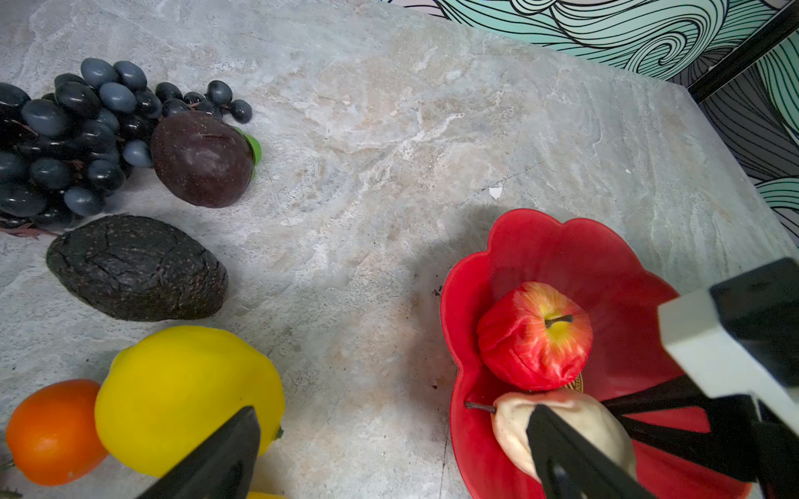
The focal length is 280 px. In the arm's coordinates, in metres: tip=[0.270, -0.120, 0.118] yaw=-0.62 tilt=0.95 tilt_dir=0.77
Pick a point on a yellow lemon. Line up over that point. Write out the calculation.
Yellow lemon: pixel (179, 381)
Spot straight below the gripper: (348, 412)
Gap right in the image ≈ -0.087 m
Gap up in the image ≈ 0.013 m
Image right, in the arm's axes = (cos(yaw), sin(yaw)) = (cos(-0.62), sin(-0.62)) = (0.814, -0.581)
Image up, in the arm's axes = (-sin(yaw), cos(yaw)) = (0.581, 0.814)
Move = gap right × image right + gap up × image up = -0.087 × (0.814, -0.581) + 0.013 × (0.581, 0.814) = (-0.063, 0.061) m
Goal = tip + move = (0.270, -0.120) + (-0.063, 0.061) = (0.207, -0.059) m
Distance to move = √((-0.063)² + 0.061²) = 0.088 m
Already lined up (within 0.02 m)? 0.088 ≥ 0.02, so no
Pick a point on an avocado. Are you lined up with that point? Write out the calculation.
Avocado: pixel (134, 267)
Spot straight below the gripper: (348, 412)
Gap right in the image ≈ -0.123 m
Gap up in the image ≈ 0.065 m
Image right, in the arm's axes = (cos(yaw), sin(yaw)) = (cos(-0.62), sin(-0.62)) = (0.814, -0.581)
Image up, in the arm's axes = (-sin(yaw), cos(yaw)) = (0.581, 0.814)
Move = gap right × image right + gap up × image up = -0.123 × (0.814, -0.581) + 0.065 × (0.581, 0.814) = (-0.062, 0.124) m
Goal = tip + move = (0.270, -0.120) + (-0.062, 0.124) = (0.208, 0.004) m
Distance to move = √((-0.062)² + 0.124²) = 0.139 m
Lined up (within 0.02 m)? 0.139 ≥ 0.02, so no
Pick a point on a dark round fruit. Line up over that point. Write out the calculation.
Dark round fruit: pixel (239, 108)
Spot straight below the gripper: (348, 412)
Gap right in the image ≈ -0.115 m
Gap up in the image ≈ 0.226 m
Image right, in the arm's axes = (cos(yaw), sin(yaw)) = (cos(-0.62), sin(-0.62)) = (0.814, -0.581)
Image up, in the arm's axes = (-sin(yaw), cos(yaw)) = (0.581, 0.814)
Move = gap right × image right + gap up × image up = -0.115 × (0.814, -0.581) + 0.226 × (0.581, 0.814) = (0.038, 0.251) m
Goal = tip + move = (0.270, -0.120) + (0.038, 0.251) = (0.308, 0.131) m
Distance to move = √(0.038² + 0.251²) = 0.254 m
Already lined up (within 0.02 m)? 0.254 ≥ 0.02, so no
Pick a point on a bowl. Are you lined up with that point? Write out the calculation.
Bowl: pixel (572, 255)
Spot straight below the gripper: (348, 412)
Gap right in the image ≈ 0.197 m
Gap up in the image ≈ 0.121 m
Image right, in the arm's axes = (cos(yaw), sin(yaw)) = (cos(-0.62), sin(-0.62)) = (0.814, -0.581)
Image up, in the arm's axes = (-sin(yaw), cos(yaw)) = (0.581, 0.814)
Move = gap right × image right + gap up × image up = 0.197 × (0.814, -0.581) + 0.121 × (0.581, 0.814) = (0.231, -0.016) m
Goal = tip + move = (0.270, -0.120) + (0.231, -0.016) = (0.501, -0.136) m
Distance to move = √(0.231² + (-0.016)²) = 0.232 m
Lined up (within 0.02 m)? 0.232 ≥ 0.02, so no
